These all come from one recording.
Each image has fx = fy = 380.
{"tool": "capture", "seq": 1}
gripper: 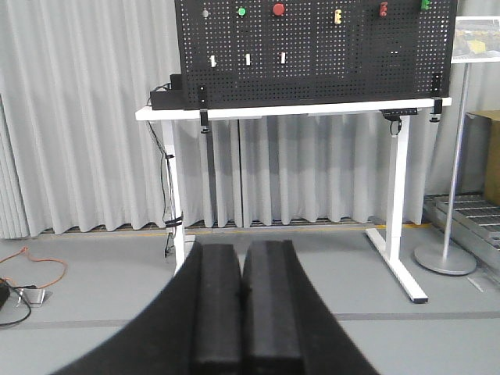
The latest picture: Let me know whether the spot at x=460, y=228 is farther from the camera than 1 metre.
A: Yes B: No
A
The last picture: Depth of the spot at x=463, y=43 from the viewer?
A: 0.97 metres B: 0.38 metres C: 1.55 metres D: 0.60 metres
C
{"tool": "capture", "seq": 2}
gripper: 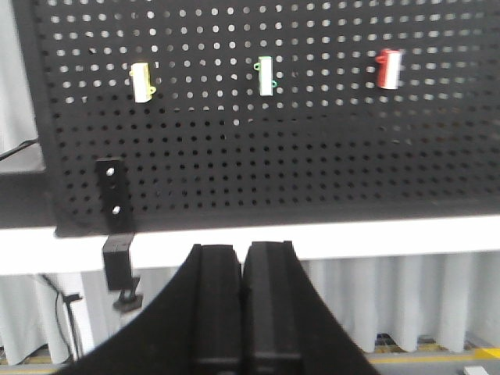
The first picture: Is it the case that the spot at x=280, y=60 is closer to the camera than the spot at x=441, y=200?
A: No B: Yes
B
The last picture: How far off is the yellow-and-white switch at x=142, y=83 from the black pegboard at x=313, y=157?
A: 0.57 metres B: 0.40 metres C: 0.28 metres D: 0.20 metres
D
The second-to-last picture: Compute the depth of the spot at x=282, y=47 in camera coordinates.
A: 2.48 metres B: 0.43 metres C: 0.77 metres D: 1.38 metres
D
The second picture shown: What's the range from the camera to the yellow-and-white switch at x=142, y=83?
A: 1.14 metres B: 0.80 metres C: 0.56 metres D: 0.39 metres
D
